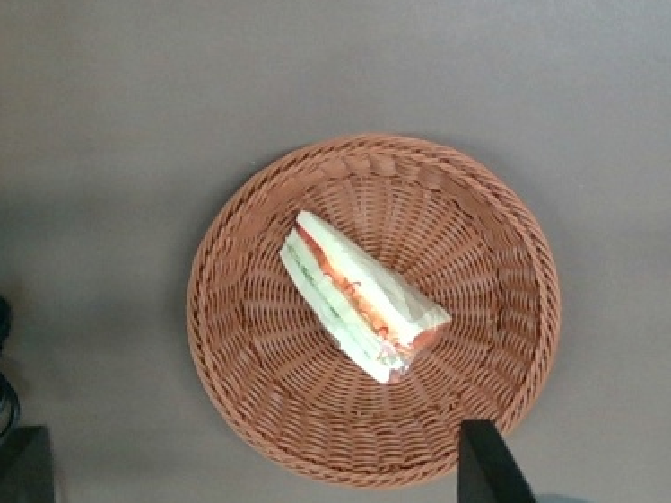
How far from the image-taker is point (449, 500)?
2.162ft

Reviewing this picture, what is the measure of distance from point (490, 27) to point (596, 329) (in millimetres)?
277

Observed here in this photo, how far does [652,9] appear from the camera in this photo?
1.783 feet

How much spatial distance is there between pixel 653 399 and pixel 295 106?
410mm

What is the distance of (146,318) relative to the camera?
2.038 feet

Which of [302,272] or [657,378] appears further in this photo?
[657,378]

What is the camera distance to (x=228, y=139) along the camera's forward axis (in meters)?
0.579

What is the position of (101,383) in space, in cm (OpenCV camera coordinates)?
(-21.0, 11.7, 63.8)

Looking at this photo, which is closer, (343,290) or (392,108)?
(343,290)

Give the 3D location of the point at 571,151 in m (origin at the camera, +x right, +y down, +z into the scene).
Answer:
(0.198, -0.084, 0.574)

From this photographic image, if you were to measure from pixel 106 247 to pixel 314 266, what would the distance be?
193 millimetres

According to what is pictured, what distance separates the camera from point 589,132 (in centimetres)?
57.0

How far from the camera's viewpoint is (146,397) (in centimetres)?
64.0

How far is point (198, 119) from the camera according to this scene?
1.889 feet

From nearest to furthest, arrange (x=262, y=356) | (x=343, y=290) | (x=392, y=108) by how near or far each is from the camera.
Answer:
(x=343, y=290) < (x=392, y=108) < (x=262, y=356)

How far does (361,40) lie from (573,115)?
186mm

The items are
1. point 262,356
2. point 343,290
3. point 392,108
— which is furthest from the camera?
point 262,356

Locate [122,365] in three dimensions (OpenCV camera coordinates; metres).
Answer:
(-0.189, 0.101, 0.633)

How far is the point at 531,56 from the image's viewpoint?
0.555 m

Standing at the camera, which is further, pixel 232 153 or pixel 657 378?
pixel 657 378

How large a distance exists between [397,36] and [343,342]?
24.7 centimetres

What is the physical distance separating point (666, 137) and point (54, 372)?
570 millimetres

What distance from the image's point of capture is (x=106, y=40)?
22.11 inches
